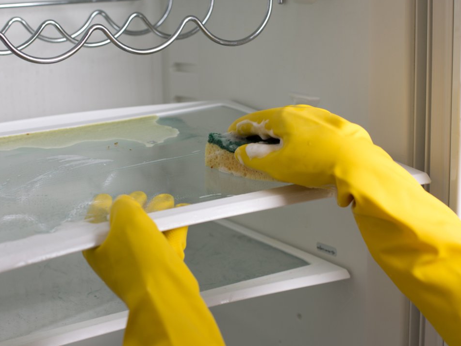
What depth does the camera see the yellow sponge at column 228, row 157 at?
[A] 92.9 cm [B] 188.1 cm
[A] 92.9 cm
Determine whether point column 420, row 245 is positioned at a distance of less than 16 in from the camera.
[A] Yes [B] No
[B] No
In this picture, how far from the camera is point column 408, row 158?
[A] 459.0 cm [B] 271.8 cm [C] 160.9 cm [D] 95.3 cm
[D] 95.3 cm
